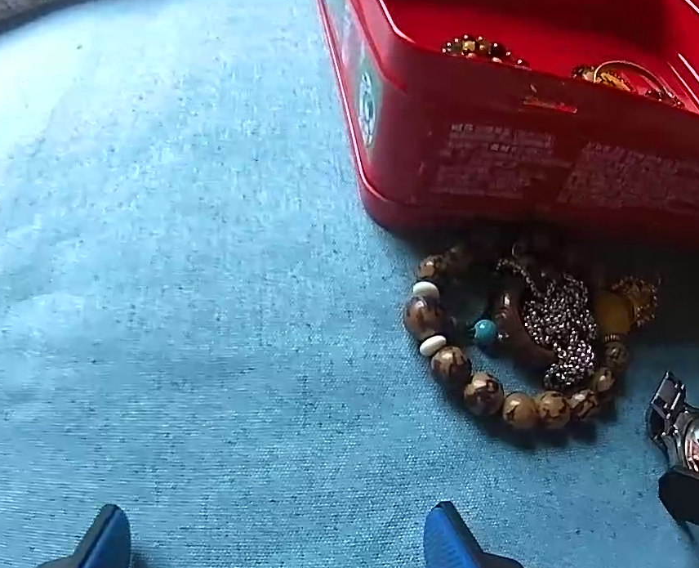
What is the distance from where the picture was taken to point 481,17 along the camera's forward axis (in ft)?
0.852

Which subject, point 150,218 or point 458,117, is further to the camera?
point 150,218

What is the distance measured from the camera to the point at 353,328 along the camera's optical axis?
14.2cm

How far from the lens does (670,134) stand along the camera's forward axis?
0.414ft

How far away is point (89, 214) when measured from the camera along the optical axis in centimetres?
15.7

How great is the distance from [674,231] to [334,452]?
0.156m

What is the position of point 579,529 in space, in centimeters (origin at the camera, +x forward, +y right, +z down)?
(11.8, 6.7, 6.4)

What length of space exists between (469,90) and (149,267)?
0.106m

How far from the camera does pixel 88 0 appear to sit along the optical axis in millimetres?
251

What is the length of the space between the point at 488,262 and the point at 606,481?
0.075 meters

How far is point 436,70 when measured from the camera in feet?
0.366

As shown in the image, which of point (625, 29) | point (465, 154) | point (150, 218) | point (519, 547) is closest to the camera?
point (519, 547)

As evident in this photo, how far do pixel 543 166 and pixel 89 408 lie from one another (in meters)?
0.147

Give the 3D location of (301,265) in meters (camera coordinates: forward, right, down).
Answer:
(0.153, -0.014, -0.006)

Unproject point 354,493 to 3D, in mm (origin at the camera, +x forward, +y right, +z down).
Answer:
(118, 2, 52)

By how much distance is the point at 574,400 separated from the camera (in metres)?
0.131

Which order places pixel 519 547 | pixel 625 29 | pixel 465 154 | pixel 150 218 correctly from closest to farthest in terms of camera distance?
pixel 519 547, pixel 465 154, pixel 150 218, pixel 625 29

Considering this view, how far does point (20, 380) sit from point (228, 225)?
81mm

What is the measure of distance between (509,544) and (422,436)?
0.038 metres

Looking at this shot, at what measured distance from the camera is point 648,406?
0.461 ft

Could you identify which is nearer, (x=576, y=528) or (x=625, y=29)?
(x=576, y=528)

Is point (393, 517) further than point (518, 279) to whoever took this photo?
No

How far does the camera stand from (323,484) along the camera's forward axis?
0.118m
